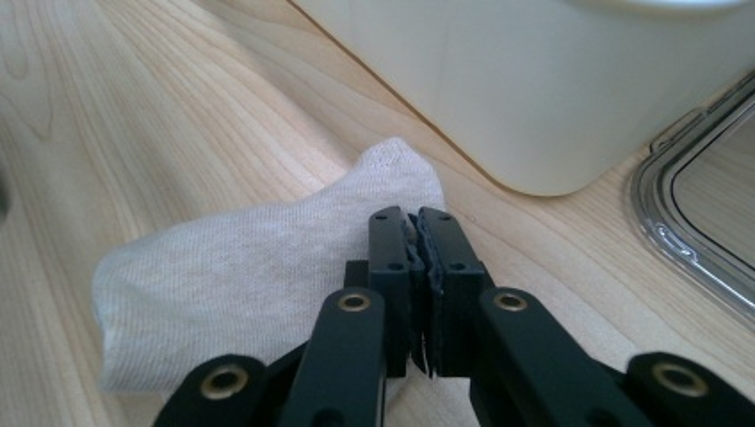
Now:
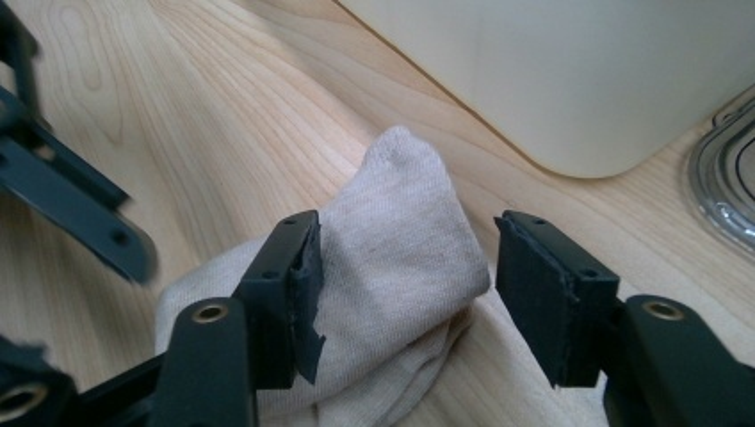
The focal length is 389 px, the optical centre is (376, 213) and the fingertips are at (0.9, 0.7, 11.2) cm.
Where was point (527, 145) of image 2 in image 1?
[486, 161]
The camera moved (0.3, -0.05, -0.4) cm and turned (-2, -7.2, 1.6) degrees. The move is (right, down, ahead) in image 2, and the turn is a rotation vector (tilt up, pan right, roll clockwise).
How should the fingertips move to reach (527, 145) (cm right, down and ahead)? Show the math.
Match in image 1: (486, 161)
Lens distortion: small
Without the rotation = (486, 161) rotated by (2, 7.2, -1.6) degrees = (540, 140)
Shift in x = 540 - 527 = 13 px
Pixels from centre = 540 - 376 = 164 px
Depth = (focal length * move right - pixels from centre * move ahead) / shift = (389 * 0.3 - 164 * (-0.4)) / 13 = (116.7 - (-65.6)) / 13 = 182.3 / 13 = 14.0 cm
Right of the camera = (x - centre x) * depth / focal length = (527 - 376) * 14.0 / 389 = 5.4 cm
Down from the camera = (y - centre y) * depth / focal length = (145 - 213) * 14.0 / 389 = -2.4 cm
From the fingertips = (right, down, depth) - fingertips = (5.4, -2.4, 14.0) - (0.9, 0.7, 11.2) = (4.5, -3.1, 2.8) cm
Between the fingers? no
